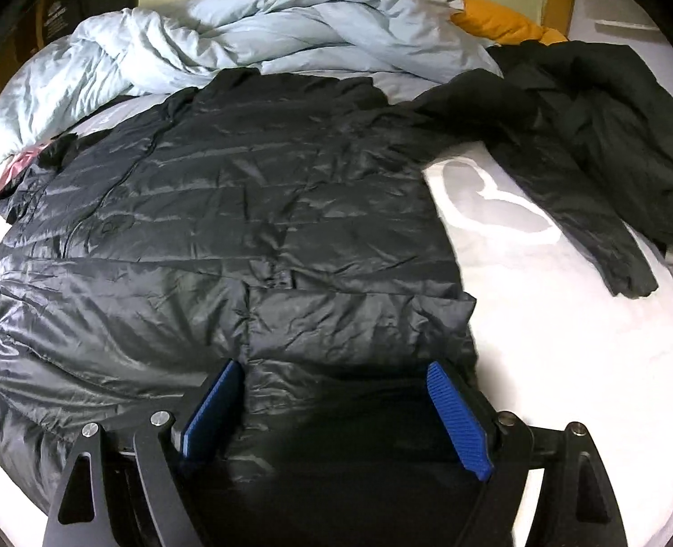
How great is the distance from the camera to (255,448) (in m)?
0.08

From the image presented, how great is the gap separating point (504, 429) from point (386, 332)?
0.07 m

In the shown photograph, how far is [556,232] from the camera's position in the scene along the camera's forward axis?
0.19m

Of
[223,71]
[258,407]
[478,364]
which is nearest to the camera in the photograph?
[258,407]

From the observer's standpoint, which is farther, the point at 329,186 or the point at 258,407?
the point at 329,186

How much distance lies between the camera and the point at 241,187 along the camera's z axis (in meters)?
0.18

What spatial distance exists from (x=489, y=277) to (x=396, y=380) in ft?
0.32

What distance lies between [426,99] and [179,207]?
0.821 ft

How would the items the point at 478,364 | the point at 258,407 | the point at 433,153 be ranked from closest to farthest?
the point at 258,407 < the point at 478,364 < the point at 433,153

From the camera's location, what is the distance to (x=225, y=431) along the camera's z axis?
0.09 m

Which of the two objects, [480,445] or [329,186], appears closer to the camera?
[480,445]

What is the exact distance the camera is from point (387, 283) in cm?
13.9

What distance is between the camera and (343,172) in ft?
0.61

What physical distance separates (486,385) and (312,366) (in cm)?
8.8

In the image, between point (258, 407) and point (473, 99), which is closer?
point (258, 407)

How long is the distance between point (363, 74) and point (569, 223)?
0.49m

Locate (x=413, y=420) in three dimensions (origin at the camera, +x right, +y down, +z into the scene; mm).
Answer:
(31, 59, 97)

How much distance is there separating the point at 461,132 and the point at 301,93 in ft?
0.64

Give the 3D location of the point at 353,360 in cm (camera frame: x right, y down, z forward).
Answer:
(0.7, 3.7, 11.4)

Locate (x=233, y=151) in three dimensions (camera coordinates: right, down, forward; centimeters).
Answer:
(-8.9, -10.8, 21.3)

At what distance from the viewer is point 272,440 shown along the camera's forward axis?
89mm

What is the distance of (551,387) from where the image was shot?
111mm

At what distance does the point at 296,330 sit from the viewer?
0.12 meters
